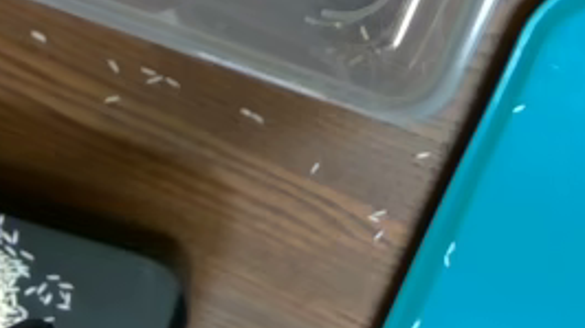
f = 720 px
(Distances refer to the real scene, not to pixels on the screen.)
Measure how far point (x=553, y=300) and point (x=451, y=155) are from each other.
=> The distance is about 9.0 cm.
Measure how far point (x=86, y=201) and point (x=146, y=304) are from each other.
=> The distance is about 5.6 cm.
Measure how far point (x=188, y=276) and point (x=271, y=192) are from each other.
=> The distance is about 5.8 cm.
Distance of point (x=188, y=276) from the lens?
=> It's 35.8 cm away.
What's the depth of point (x=86, y=201) in this frame?
=> I'd say 35.1 cm.
